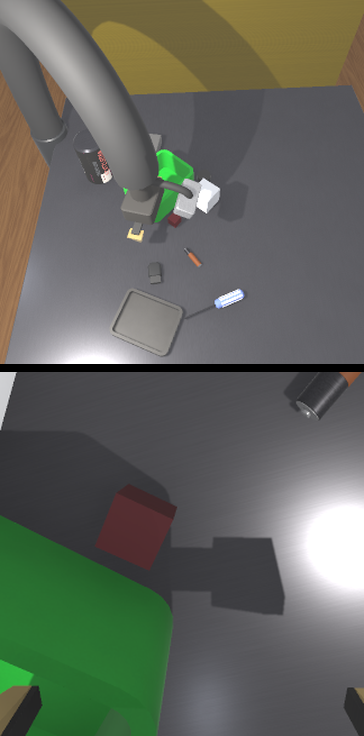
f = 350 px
Prompt: Find the left/right offset of the cube at column 136, row 526 relative to the tips of the gripper. A rough figure will do. Reply in plain English.
Response: Roughly 2 centimeters to the left for the cube at column 136, row 526.

Prompt: vertical offset, wrist-cam image, gripper line to the cube at column 136, row 526
A rough figure will do. Reply in plain English.
Response: 5 centimeters up relative to the gripper axis.

Prompt: Ignoring left-right and up-down, how far ahead of the fingers along the gripper's axis is the cube at column 136, row 526? A rough figure will do. Reply in plain English.
Response: 2 centimeters.

